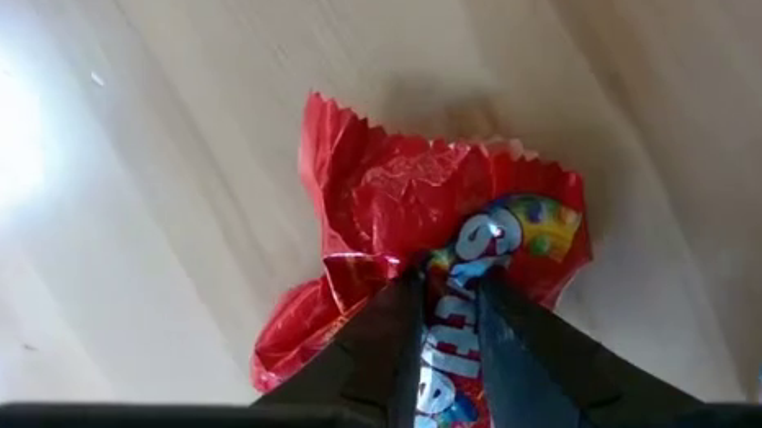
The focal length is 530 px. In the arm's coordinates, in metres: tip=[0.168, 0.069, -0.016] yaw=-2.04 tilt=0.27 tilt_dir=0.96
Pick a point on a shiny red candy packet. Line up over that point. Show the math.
Shiny red candy packet: at (455, 208)
Going straight down, the gripper lands at: (457, 302)
Offset right in the picture ≈ 0.000 m
Offset up in the picture ≈ 0.024 m
Picture right, in the arm's axes = (cos(yaw), sin(yaw)) = (cos(-2.04), sin(-2.04)) = (-0.452, -0.892)
Picture up, in the arm's axes = (-sin(yaw), cos(yaw)) = (0.892, -0.452)
Move = offset right · picture right + offset up · picture up = 0.000 · (-0.452, -0.892) + 0.024 · (0.892, -0.452) = (0.021, -0.011) m
Target = tip + move = (0.168, 0.069) + (0.021, -0.011) = (0.189, 0.058) m
Distance to move = √(0.021² + (-0.011)²) = 0.024 m
Lined up to begin with (within 0.02 m)? 0.024 ≥ 0.02, so no
